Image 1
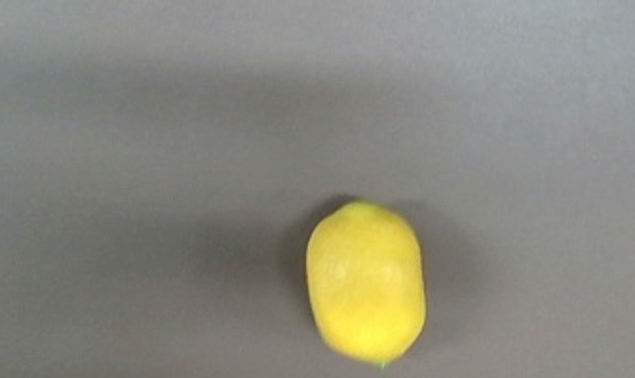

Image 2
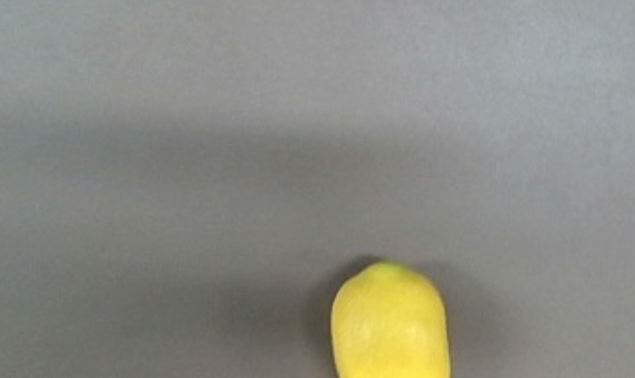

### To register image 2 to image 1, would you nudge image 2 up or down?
up

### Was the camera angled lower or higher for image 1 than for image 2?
lower

